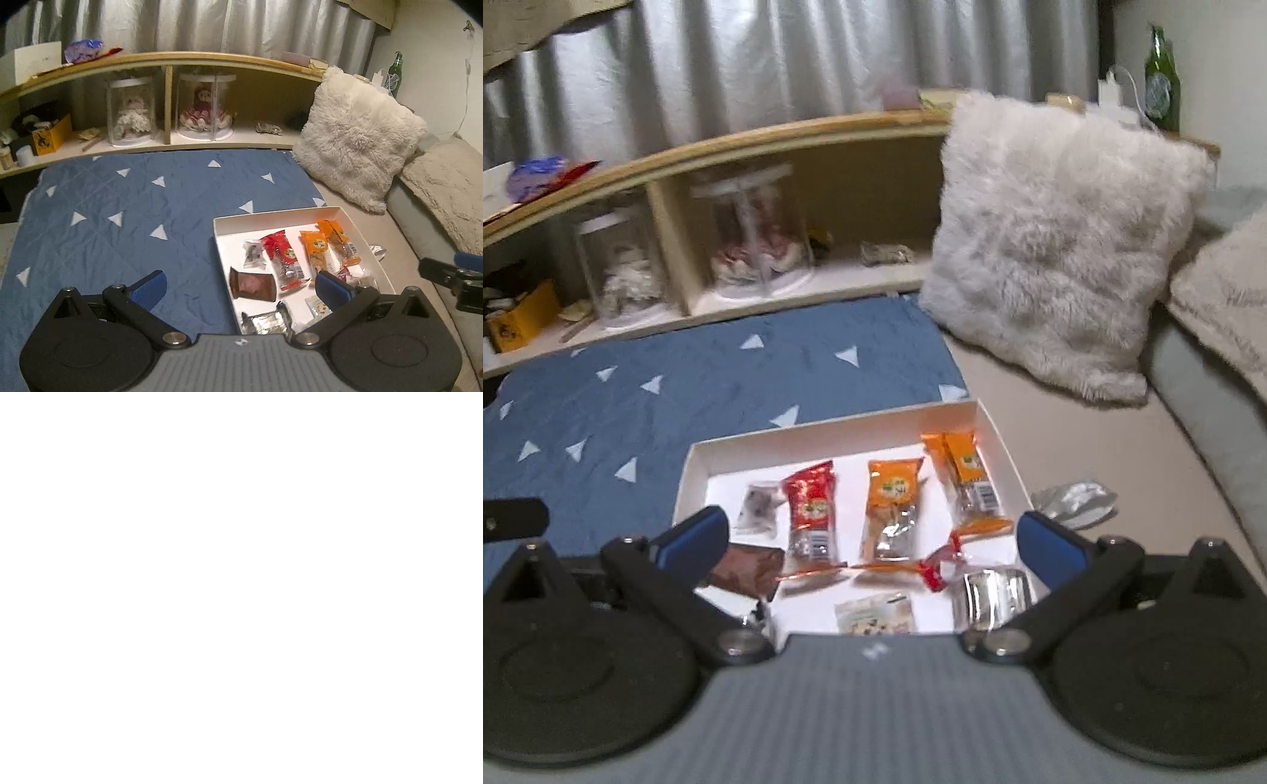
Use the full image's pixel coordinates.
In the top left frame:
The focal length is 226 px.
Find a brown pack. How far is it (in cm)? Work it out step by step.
Position in the image: (252, 284)
Edges: (251, 299), (254, 273)
Size in the image = √((254 − 251)² + (299 − 273)²) = 26 px
Real size ≈ 4.8 cm
Distance from the camera = focal length × real size / size in the image = 226 × 4.8 / 26 = 41.7 cm
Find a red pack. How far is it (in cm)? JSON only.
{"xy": [282, 254], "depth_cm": 42.2}
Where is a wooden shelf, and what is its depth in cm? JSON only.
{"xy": [181, 141], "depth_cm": 66.4}
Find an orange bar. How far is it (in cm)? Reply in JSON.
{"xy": [340, 241], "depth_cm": 47.2}
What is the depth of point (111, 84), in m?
0.47
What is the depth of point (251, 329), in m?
0.31
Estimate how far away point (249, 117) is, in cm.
88.6
